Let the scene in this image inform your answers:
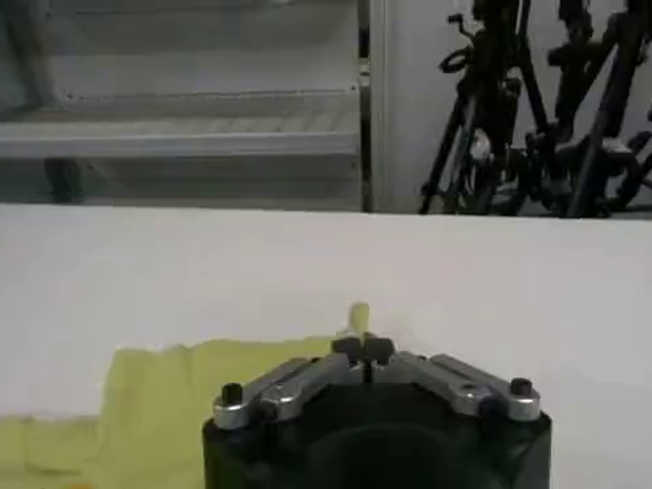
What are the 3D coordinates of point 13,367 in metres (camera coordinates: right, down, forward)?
(-0.167, 0.066, 0.242)

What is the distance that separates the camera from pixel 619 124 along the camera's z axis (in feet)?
2.94

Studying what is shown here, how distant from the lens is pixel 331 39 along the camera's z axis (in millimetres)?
1083

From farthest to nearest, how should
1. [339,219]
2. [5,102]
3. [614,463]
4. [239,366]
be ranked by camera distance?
[5,102]
[339,219]
[239,366]
[614,463]

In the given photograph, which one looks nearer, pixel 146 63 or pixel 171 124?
pixel 171 124

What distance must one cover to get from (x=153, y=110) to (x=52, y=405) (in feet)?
3.24

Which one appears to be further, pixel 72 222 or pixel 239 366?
pixel 72 222

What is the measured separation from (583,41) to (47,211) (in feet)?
2.88

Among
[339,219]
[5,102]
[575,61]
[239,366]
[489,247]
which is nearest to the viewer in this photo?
[239,366]

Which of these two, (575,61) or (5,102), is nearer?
(575,61)

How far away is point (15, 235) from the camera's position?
377 mm

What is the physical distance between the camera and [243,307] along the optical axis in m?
0.27

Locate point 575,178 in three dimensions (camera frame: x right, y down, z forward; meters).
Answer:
(0.518, -0.136, 0.881)

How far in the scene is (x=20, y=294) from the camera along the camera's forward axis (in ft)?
0.99

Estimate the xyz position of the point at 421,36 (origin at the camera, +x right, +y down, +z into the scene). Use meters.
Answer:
(0.255, -0.550, 1.160)

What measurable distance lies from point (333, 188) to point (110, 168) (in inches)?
25.91

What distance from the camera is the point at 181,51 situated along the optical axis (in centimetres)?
115.5

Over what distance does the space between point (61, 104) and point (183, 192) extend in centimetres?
38.6

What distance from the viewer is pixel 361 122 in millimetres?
701

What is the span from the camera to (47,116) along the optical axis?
1.13m

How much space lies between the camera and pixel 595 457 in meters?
0.17

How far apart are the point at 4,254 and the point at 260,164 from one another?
92.1 centimetres

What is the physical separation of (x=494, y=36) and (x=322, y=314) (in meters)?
0.78
